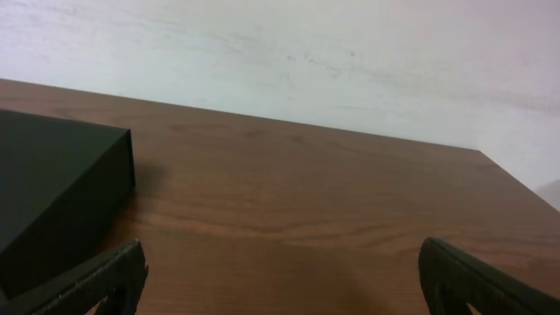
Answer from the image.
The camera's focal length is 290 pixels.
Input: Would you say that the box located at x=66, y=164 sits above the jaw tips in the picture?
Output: Yes.
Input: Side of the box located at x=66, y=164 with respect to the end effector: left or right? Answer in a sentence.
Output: Relative to my fingers, the box located at x=66, y=164 is on my left.
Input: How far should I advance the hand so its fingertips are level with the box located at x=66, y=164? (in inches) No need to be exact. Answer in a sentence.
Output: Along the gripper's pointing direction, the box located at x=66, y=164 lies ahead of the fingertips by 6 in.
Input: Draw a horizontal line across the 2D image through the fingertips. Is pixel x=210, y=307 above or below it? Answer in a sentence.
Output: Pixel x=210, y=307 appears below the fingertips in the 2D image.
